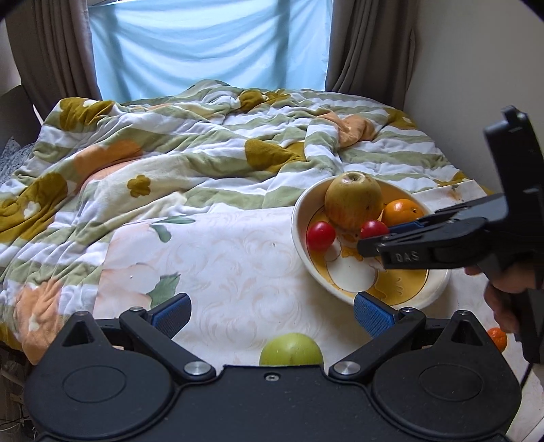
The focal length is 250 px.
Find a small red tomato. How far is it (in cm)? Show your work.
Pixel: (320, 235)
Endpoints: (320, 221), (320, 251)
Apparent size = 251 - 221 = 30 px
Actual size: about 3.1 cm
Depth = focal length * actual size / apparent size = 250 * 3.1 / 30 = 25.8 cm
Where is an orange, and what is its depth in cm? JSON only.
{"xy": [399, 210], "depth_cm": 26.0}
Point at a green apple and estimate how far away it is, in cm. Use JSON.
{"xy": [291, 349], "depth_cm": 17.3}
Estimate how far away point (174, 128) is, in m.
0.720
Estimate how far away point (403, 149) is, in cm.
76.6
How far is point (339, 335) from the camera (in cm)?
22.3
